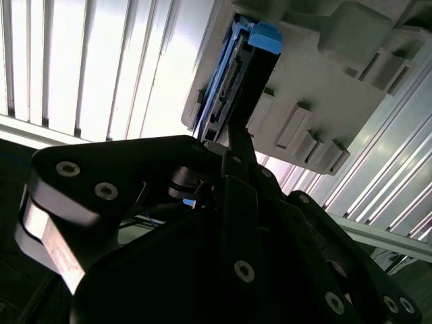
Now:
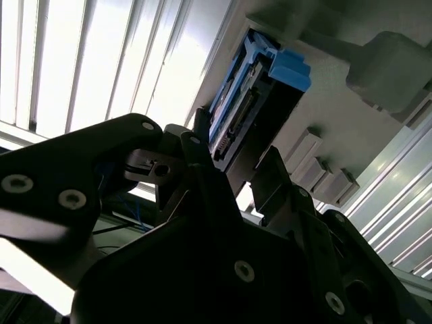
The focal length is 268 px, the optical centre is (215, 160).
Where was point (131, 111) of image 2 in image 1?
[134, 100]
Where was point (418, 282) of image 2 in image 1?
[414, 245]
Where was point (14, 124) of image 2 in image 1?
[28, 121]
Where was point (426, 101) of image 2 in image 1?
[403, 68]
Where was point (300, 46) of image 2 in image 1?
[283, 27]
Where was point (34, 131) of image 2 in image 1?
[47, 127]
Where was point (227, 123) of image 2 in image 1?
[219, 91]
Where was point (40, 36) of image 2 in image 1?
[47, 38]
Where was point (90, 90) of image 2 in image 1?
[95, 85]
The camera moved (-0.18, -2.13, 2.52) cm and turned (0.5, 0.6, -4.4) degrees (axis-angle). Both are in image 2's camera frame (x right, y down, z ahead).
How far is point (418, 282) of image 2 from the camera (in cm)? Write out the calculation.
Same point in image 1: (414, 245)
Lens distortion: small
Corrected for the turn = (414, 245) rotated by (-0.5, -0.6, 4.4) degrees = (403, 262)
Parallax in y = 262 - 282 = -20 px
Pixels from centre = 262 - 160 = 102 px
Depth = (focal length * move down - pixels from centre * move ahead) / parallax = (268 * (-2.13) - 102 * 2.52) / (-20) = (-570.84 - 257.04) / (-20) = -827.88 / (-20) = 41.4 cm
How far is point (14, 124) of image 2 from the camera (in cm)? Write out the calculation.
Same point in image 1: (28, 121)
Lens distortion: small
Corrected for the turn = (28, 121) rotated by (-0.5, -0.6, 4.4) degrees = (28, 109)
Parallax in y = 109 - 124 = -15 px
Pixels from centre = 109 - 160 = -51 px
Depth = (focal length * move down - pixels from centre * move ahead) / parallax = (268 * (-2.13) - (-51) * 2.52) / (-15) = (-570.84 - (-128.52)) / (-15) = -442.32 / (-15) = 29.5 cm
